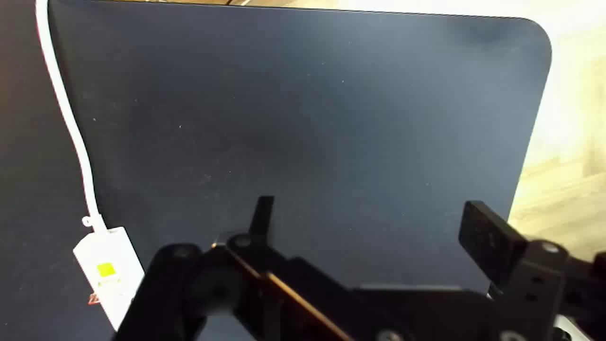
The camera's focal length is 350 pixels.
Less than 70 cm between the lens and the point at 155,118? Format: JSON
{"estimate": true}
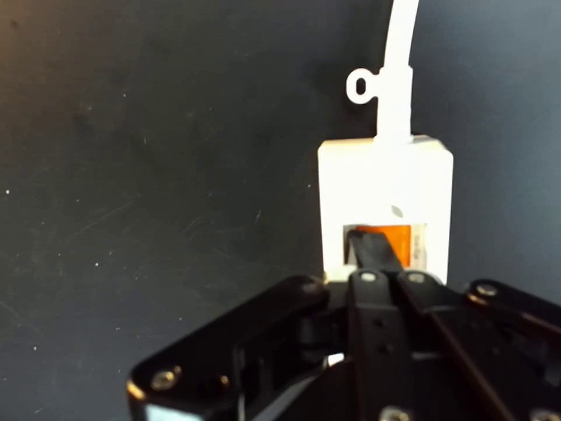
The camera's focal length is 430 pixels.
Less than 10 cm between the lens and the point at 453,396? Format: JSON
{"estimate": true}
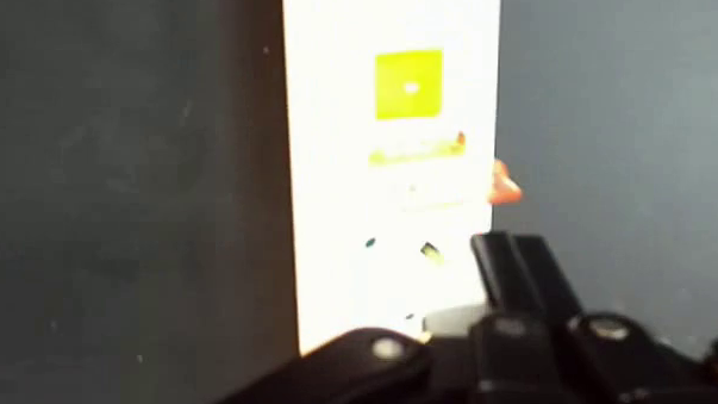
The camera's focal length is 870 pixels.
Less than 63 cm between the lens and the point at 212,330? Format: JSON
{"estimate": true}
